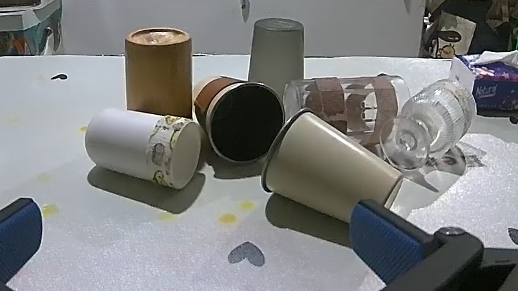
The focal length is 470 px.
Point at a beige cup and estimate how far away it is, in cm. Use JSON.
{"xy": [313, 167], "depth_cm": 35.4}
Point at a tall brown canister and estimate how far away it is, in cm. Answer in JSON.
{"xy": [157, 53], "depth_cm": 43.8}
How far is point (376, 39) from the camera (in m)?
1.341
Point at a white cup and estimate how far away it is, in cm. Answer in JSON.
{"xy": [139, 144], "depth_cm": 40.0}
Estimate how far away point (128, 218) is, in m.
0.379
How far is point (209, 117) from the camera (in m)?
0.436
